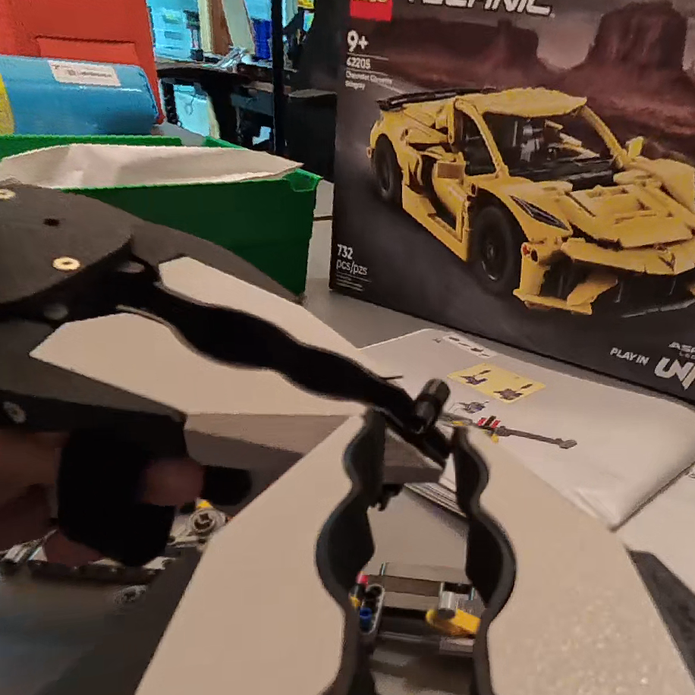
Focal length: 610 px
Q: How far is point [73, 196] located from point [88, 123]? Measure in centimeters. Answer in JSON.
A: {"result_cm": 110.7}
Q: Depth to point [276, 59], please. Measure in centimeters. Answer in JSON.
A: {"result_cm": 293.1}
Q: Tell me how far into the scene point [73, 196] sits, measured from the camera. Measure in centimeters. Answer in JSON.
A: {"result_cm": 21.9}
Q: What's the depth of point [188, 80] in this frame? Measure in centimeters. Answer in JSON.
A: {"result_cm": 163.8}
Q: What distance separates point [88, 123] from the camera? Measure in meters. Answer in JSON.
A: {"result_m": 1.230}
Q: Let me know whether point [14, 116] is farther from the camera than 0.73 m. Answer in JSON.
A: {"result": true}
